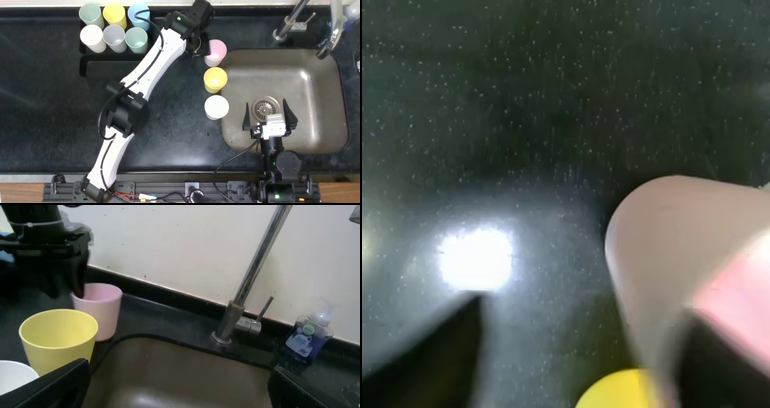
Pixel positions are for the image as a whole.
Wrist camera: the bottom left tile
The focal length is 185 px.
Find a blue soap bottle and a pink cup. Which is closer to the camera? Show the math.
Blue soap bottle: pixel (306, 338), depth ≈ 46.9 cm
Pink cup: pixel (102, 309), depth ≈ 29.2 cm
Compare the depths: 29.2 < 46.9
Closer: pink cup
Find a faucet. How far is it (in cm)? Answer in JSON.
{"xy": [247, 289], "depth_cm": 39.8}
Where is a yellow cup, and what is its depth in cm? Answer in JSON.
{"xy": [59, 340], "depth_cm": 25.4}
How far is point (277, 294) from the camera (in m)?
0.52
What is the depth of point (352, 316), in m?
0.54
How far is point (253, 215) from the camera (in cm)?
43.5
